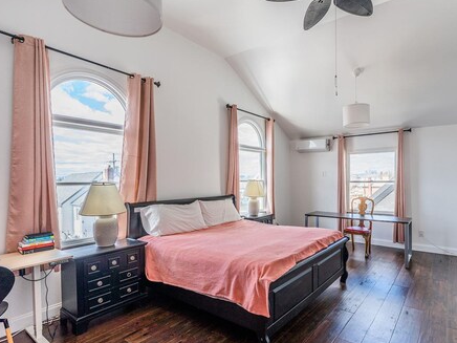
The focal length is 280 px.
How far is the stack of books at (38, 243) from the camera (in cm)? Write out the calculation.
Opposite edges: (17, 246), (54, 239)
True span ~ 33.7 cm
Apparent span = sqrt((54 - 17)**2 + (246 - 239)**2) = 38 px
Depth = focal length * true span / apparent span = 280 * 33.7 / 38 = 248.3 cm
